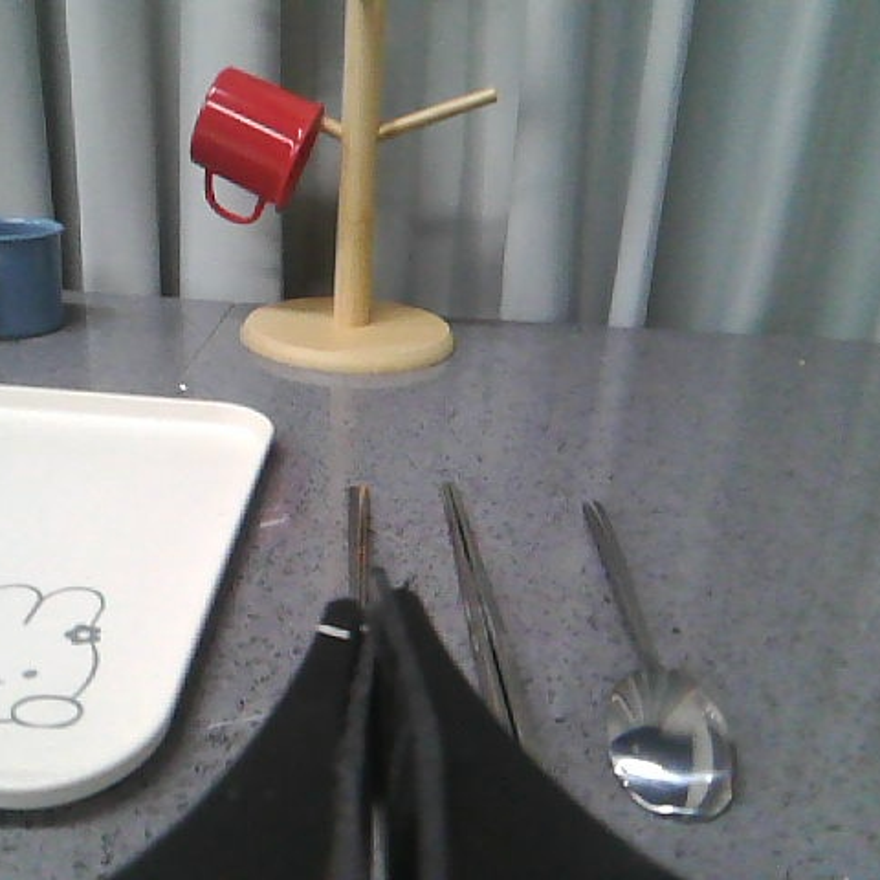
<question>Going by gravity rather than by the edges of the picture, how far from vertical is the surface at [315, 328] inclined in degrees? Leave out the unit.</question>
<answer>89</answer>
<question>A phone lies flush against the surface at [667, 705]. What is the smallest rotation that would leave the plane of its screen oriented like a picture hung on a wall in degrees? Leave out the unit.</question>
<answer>88</answer>
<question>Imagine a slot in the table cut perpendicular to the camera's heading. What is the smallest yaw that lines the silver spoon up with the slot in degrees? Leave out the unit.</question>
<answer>85</answer>
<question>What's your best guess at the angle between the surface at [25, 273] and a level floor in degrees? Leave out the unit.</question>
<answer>88</answer>
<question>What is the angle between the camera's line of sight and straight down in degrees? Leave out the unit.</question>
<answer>67</answer>
